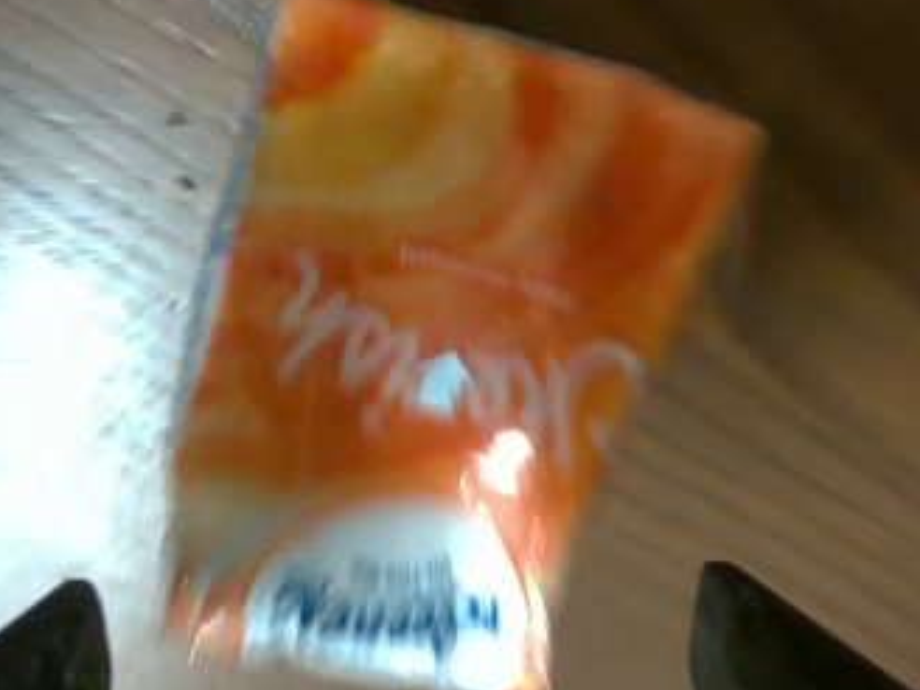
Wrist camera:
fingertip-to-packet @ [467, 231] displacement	Right 0.9 centimetres, up 4.0 centimetres, forward 1.8 centimetres
